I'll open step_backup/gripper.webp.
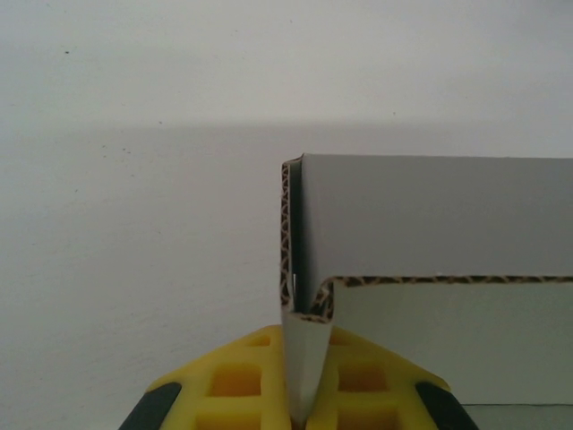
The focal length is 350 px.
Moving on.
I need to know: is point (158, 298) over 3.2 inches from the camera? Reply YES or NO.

YES

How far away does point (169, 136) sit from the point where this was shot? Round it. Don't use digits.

Eight inches

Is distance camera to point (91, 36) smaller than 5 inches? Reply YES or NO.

NO

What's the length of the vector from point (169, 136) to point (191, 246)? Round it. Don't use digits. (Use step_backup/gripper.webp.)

Three inches

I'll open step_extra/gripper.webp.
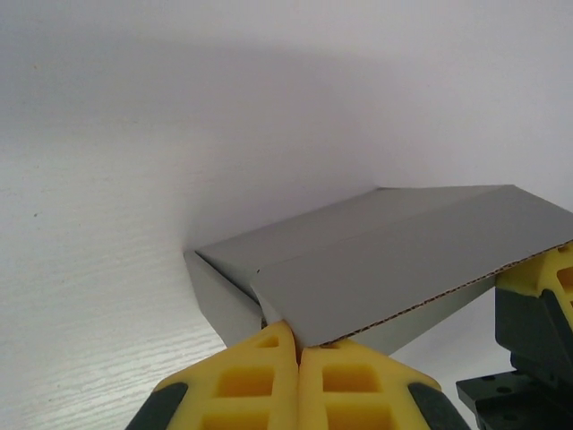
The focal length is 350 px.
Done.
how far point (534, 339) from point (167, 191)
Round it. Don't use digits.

Seven inches

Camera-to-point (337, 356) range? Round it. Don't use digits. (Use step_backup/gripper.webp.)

Three inches

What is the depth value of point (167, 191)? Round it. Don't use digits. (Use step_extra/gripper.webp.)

Eight inches

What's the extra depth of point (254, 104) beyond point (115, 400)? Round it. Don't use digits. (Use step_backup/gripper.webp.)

Four inches

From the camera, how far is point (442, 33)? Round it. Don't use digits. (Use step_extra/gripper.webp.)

Eleven inches

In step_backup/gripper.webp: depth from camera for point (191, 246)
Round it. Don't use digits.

Seven inches

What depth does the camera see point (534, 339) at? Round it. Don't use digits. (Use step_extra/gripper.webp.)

Five inches

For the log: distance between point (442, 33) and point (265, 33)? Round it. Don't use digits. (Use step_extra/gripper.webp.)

Six inches

